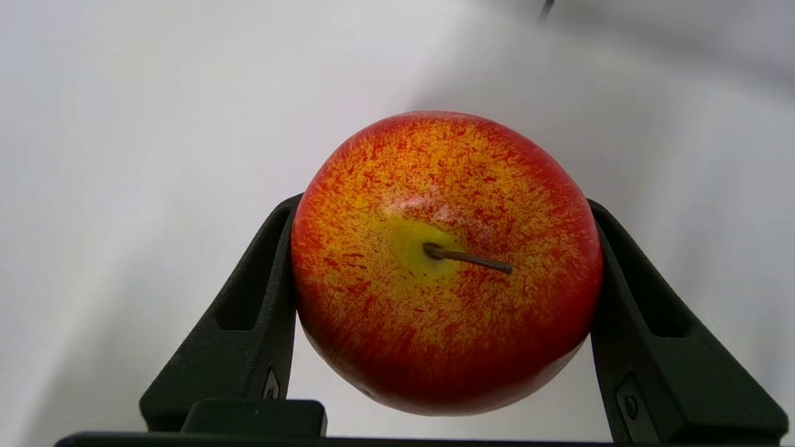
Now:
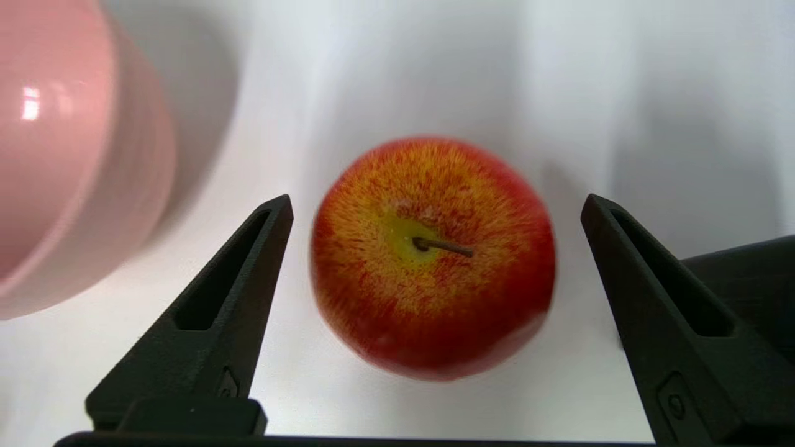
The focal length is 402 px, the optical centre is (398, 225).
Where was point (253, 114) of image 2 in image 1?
out of view
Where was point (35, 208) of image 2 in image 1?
out of view
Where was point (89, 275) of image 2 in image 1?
out of view
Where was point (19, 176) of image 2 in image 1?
out of view
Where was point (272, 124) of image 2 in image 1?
out of view
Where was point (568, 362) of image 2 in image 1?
out of view
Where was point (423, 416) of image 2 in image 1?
out of view
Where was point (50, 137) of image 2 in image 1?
out of view
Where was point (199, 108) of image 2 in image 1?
out of view
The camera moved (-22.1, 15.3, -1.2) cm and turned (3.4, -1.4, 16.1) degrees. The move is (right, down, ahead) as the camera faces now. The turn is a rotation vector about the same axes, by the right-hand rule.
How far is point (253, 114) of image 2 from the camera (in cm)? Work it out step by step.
Same point in image 1: out of view, so can't triangulate
Depth by eye: about 24.3 cm
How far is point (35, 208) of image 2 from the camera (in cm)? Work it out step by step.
Same point in image 1: out of view, so can't triangulate
Depth by eye: about 21.4 cm
